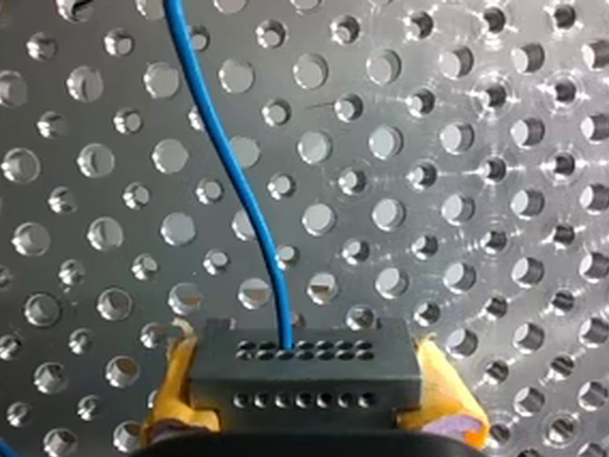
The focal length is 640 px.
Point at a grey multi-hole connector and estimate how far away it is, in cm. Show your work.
Position in the image: (333, 385)
Edge pixels: (189, 375), (419, 375)
Apparent size = 419 − 189 = 230 px
True size ≈ 4.1 cm
Depth = focal length × true size ÷ apparent size = 640 × 4.1 ÷ 230 = 11.4 cm
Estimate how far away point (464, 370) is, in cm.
19.5
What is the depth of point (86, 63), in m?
0.172
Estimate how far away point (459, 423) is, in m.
0.114
